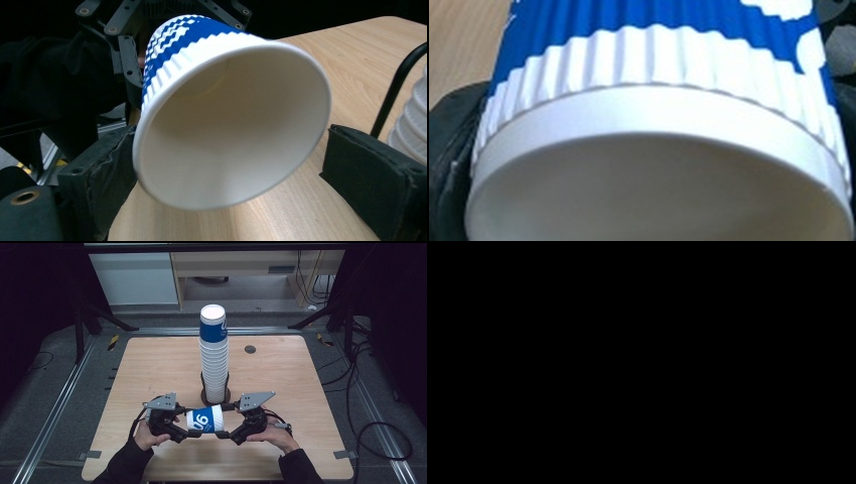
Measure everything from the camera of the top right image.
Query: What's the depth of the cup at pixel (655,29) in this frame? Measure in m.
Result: 0.06 m.
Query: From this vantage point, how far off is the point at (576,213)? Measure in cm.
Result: 7 cm.
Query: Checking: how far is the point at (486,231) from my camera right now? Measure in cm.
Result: 7 cm.
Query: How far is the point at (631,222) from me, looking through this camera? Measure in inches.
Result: 3 in.
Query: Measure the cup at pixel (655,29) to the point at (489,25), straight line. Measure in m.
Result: 0.27 m.
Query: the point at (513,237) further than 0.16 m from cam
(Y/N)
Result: N.
